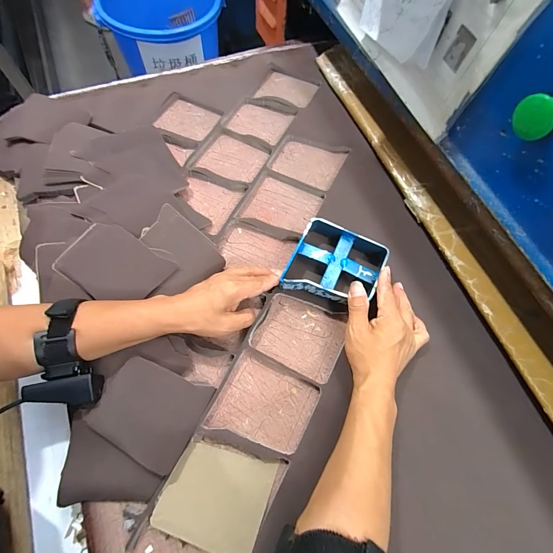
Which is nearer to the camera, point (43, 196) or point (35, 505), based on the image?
point (35, 505)

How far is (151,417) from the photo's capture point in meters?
0.34

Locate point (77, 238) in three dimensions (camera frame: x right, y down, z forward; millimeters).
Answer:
(-270, -52, 420)

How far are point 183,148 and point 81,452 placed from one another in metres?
0.46

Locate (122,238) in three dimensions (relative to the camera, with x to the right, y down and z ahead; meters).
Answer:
(-0.207, -0.051, 0.416)

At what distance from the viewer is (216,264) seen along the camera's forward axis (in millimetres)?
425

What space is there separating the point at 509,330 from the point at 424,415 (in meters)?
0.15

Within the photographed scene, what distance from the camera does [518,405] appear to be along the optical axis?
36.6 cm

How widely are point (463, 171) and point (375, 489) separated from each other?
36.4cm

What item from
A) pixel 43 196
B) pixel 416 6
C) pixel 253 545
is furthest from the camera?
pixel 43 196

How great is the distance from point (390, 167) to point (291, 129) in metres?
0.19

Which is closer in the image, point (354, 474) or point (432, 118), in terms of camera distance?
point (354, 474)

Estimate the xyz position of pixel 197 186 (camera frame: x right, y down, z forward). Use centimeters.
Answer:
(-12.9, -14.6, 50.4)

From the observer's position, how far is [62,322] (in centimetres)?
32.0

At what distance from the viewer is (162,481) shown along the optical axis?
0.34 meters

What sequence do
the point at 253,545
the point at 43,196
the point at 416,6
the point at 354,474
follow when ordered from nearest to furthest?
the point at 354,474 < the point at 253,545 < the point at 416,6 < the point at 43,196

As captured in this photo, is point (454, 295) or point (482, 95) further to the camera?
point (454, 295)

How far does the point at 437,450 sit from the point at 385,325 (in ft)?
0.54

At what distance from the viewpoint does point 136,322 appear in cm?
34.2

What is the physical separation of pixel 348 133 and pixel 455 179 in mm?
217

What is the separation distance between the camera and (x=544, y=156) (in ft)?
1.00

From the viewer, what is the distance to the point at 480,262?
16.97 inches

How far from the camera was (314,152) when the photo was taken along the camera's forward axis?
538 mm
